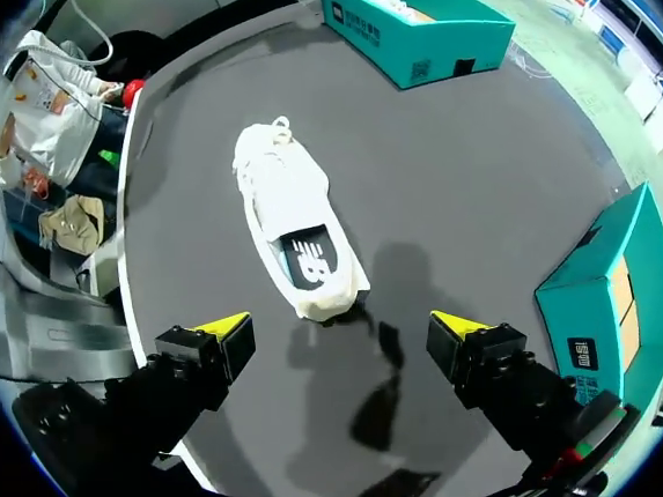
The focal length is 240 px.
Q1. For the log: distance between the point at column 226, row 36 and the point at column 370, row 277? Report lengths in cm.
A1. 84.2

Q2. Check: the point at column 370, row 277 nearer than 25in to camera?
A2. Yes.

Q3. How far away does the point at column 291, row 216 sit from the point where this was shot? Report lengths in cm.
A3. 23.0

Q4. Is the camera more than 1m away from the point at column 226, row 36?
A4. No.

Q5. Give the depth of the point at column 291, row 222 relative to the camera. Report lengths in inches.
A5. 9.0

